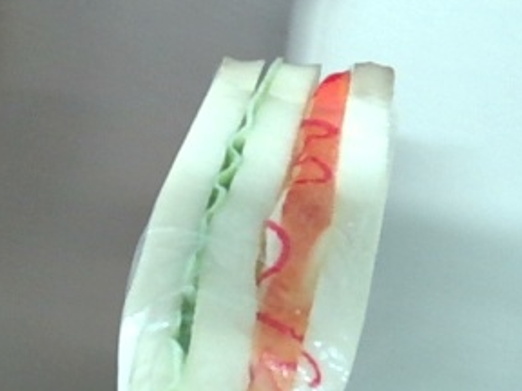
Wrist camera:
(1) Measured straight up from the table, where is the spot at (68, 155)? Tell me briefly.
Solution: The spot at (68, 155) is 0.0 cm above the table.
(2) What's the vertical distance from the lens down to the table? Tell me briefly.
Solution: The camera is 30.9 cm above the table.
